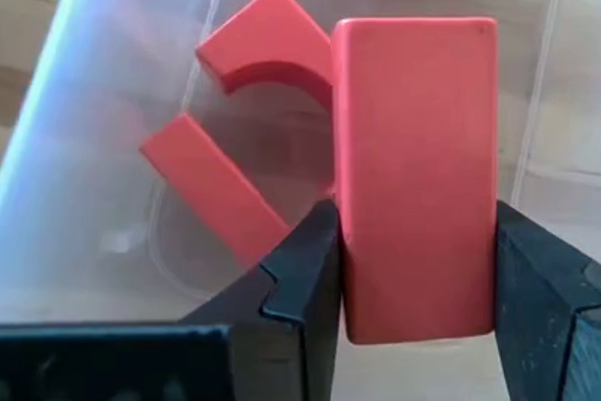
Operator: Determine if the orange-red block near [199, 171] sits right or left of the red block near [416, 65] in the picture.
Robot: left
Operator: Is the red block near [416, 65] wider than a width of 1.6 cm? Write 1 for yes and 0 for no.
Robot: 1
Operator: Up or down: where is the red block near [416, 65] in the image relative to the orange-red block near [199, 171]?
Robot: up
